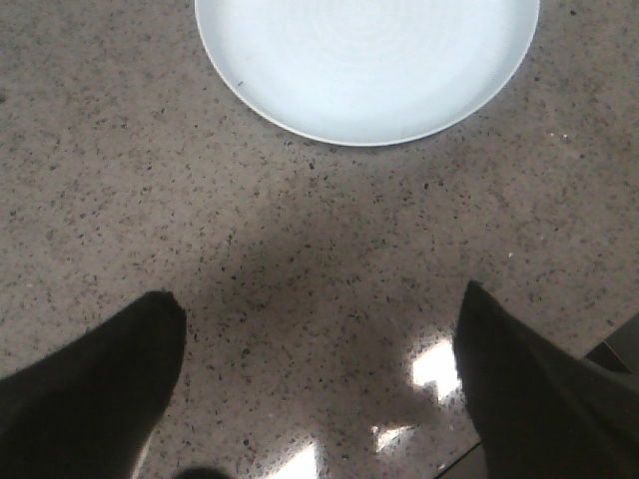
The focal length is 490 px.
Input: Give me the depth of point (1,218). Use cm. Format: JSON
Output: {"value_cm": 26.6}
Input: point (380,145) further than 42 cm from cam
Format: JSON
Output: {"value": false}
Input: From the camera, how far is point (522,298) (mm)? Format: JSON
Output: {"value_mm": 243}
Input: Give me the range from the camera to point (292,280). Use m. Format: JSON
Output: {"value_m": 0.250}
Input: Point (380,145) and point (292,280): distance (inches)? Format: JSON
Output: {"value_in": 3.4}
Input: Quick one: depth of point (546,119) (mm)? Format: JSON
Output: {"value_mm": 265}
